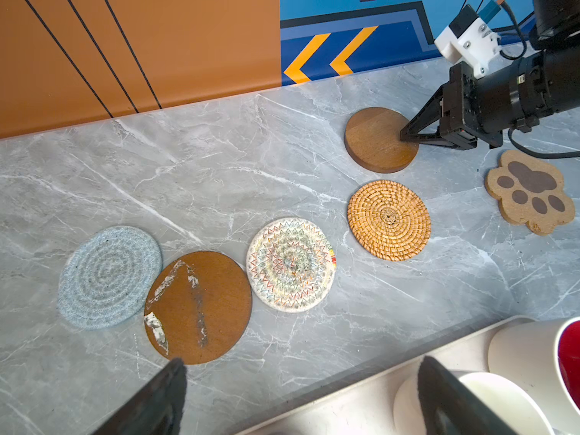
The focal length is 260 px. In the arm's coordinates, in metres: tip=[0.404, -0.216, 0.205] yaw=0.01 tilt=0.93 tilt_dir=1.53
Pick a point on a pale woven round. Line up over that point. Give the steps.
Pale woven round: pixel (109, 277)
Where the gripper would land: (288, 368)
Error right in the picture ≈ -0.197 m
Error up in the picture ≈ 0.085 m
Picture right, in the arm's axes = (cos(yaw), sin(yaw)) = (cos(0.01), sin(0.01)) = (1.000, 0.010)
Picture up, in the arm's axes = (-sin(yaw), cos(yaw)) = (-0.010, 1.000)
Move = error right × picture right + error up × picture up = -0.197 × (1.000, 0.010) + 0.085 × (-0.010, 1.000) = (-0.198, 0.083) m
New position = tip + move = (0.404, -0.216) + (-0.198, 0.083) = (0.206, -0.133) m
Distance to move = √((-0.198)² + 0.083²) = 0.215 m
Already lined up (within 0.02 m)? 0.215 ≥ 0.02, so no
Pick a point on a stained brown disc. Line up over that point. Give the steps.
Stained brown disc: pixel (200, 306)
Where the gripper would land: (288, 368)
Error right in the picture ≈ -0.094 m
Error up in the picture ≈ 0.055 m
Picture right, in the arm's axes = (cos(yaw), sin(yaw)) = (cos(0.01), sin(0.01)) = (1.000, 0.010)
Picture up, in the arm's axes = (-sin(yaw), cos(yaw)) = (-0.010, 1.000)
Move = error right × picture right + error up × picture up = -0.094 × (1.000, 0.010) + 0.055 × (-0.010, 1.000) = (-0.095, 0.054) m
New position = tip + move = (0.404, -0.216) + (-0.095, 0.054) = (0.309, -0.162) m
Distance to move = √((-0.095)² + 0.054²) = 0.109 m
Already lined up (within 0.02 m)? 0.109 ≥ 0.02, so no
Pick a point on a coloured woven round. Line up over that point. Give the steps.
Coloured woven round: pixel (290, 264)
Where the gripper would land: (288, 368)
Error right in the picture ≈ 0.000 m
Error up in the picture ≈ 0.100 m
Picture right, in the arm's axes = (cos(yaw), sin(yaw)) = (cos(0.01), sin(0.01)) = (1.000, 0.010)
Picture up, in the arm's axes = (-sin(yaw), cos(yaw)) = (-0.010, 1.000)
Move = error right × picture right + error up × picture up = 0.000 × (1.000, 0.010) + 0.100 × (-0.010, 1.000) = (-0.001, 0.100) m
New position = tip + move = (0.404, -0.216) + (-0.001, 0.100) = (0.403, -0.116) m
Distance to move = √((-0.001)² + 0.100²) = 0.100 m
Already lined up (within 0.02 m)? 0.100 ≥ 0.02, so no
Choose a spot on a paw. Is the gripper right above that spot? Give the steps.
Paw: pixel (530, 191)
Where the gripper would land: (288, 368)
Error right in the picture ≈ 0.332 m
Error up in the picture ≈ 0.203 m
Picture right, in the arm's axes = (cos(yaw), sin(yaw)) = (cos(0.01), sin(0.01)) = (1.000, 0.010)
Picture up, in the arm's axes = (-sin(yaw), cos(yaw)) = (-0.010, 1.000)
Move = error right × picture right + error up × picture up = 0.332 × (1.000, 0.010) + 0.203 × (-0.010, 1.000) = (0.330, 0.206) m
New position = tip + move = (0.404, -0.216) + (0.330, 0.206) = (0.734, -0.010) m
Distance to move = √(0.330² + 0.206²) = 0.389 m
Lined up (within 0.02 m)? 0.389 ≥ 0.02, so no
